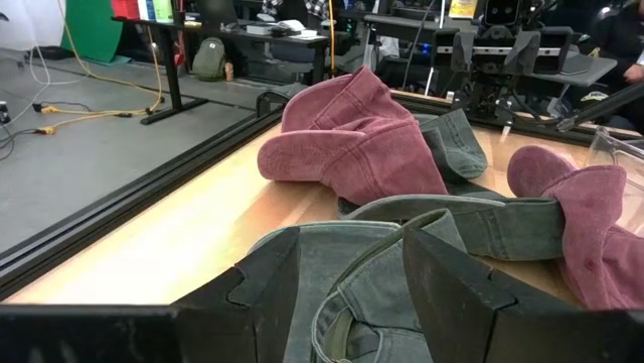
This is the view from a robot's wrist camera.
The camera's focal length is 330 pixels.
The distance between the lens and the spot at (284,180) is 17.6 in.
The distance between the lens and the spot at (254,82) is 184.8 in.
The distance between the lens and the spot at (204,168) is 18.1 in.
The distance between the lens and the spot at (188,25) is 101.7 in.
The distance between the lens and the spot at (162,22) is 100.7 in.
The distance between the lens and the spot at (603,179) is 10.4 in.
